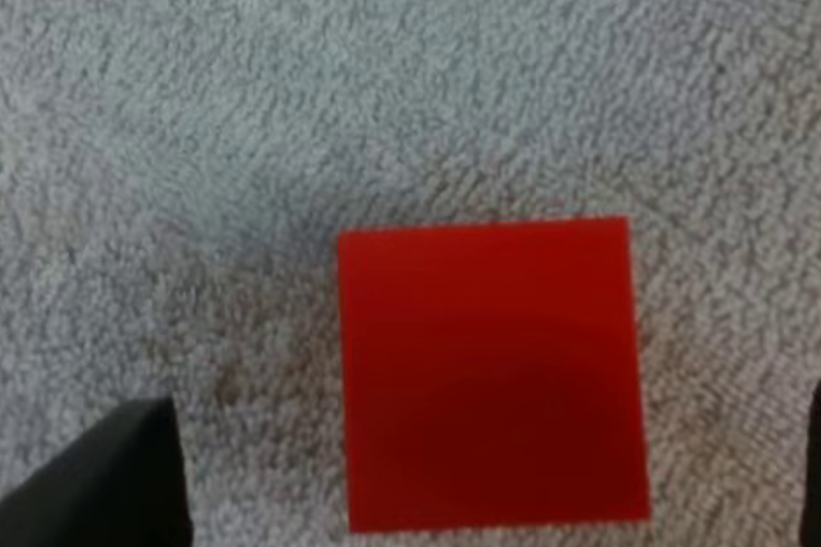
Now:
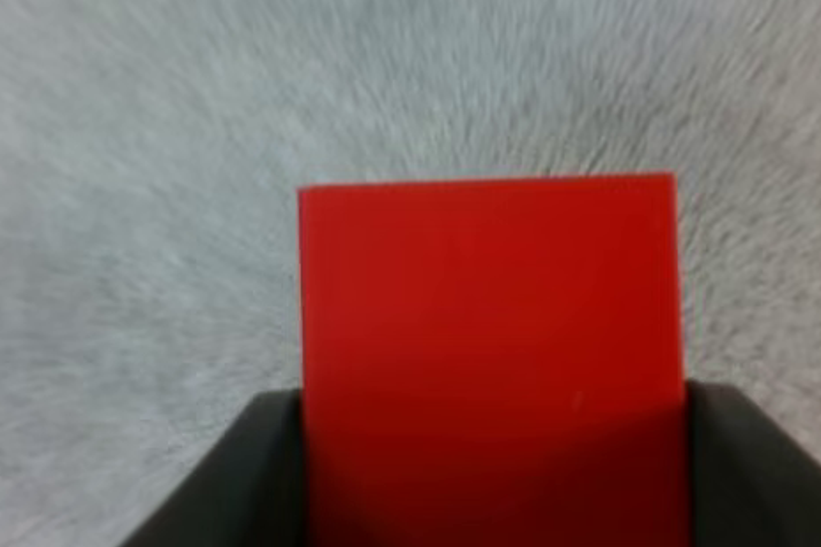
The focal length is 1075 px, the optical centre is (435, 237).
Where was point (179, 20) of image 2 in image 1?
out of view
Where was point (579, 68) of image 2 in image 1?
out of view
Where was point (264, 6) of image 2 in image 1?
out of view
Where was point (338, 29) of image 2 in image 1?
out of view
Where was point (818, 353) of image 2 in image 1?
out of view
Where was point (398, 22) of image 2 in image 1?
out of view
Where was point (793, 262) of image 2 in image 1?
out of view
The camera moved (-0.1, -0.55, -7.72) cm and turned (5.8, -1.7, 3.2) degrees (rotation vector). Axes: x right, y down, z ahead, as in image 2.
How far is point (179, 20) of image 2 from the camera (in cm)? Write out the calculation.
Same point in image 1: out of view, so can't triangulate
Depth ≈ 27.1 cm
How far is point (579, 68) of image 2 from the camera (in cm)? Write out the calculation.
Same point in image 1: out of view, so can't triangulate
Depth ≈ 26.2 cm
